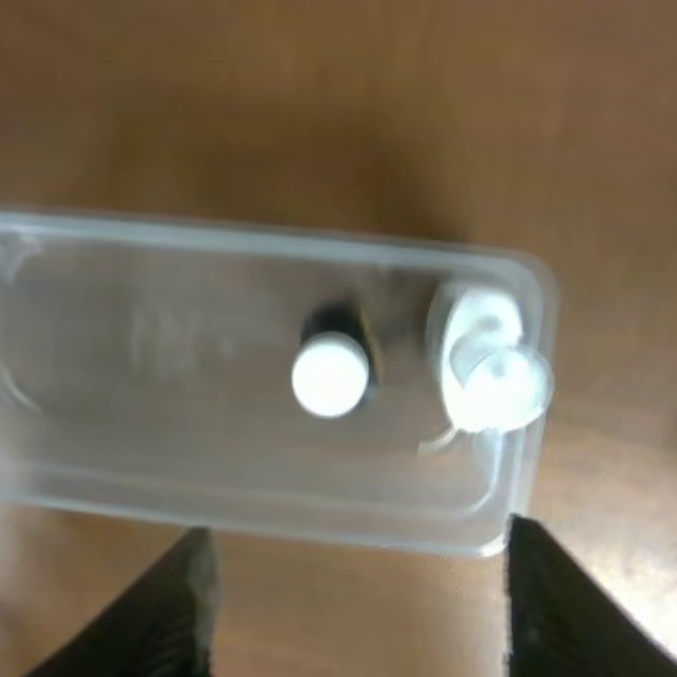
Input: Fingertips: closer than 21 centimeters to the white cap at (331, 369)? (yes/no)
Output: yes
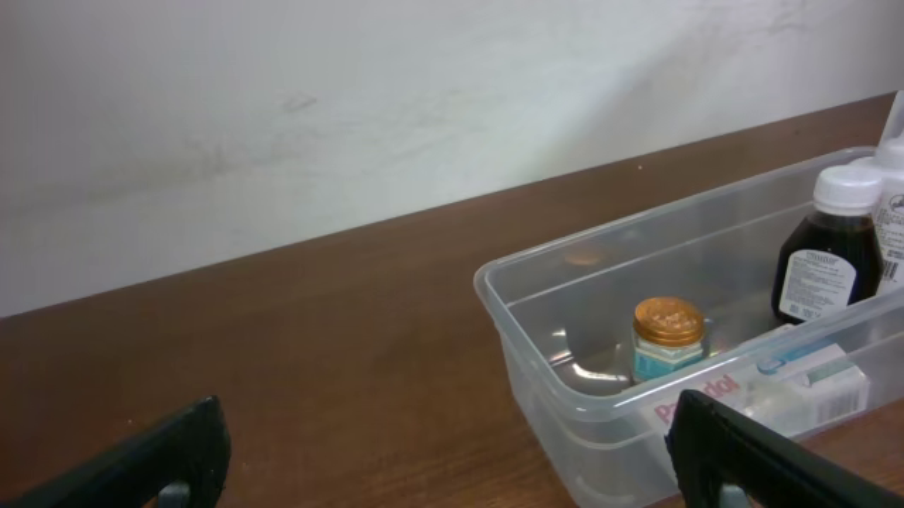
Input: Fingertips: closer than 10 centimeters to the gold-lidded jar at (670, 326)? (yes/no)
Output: no
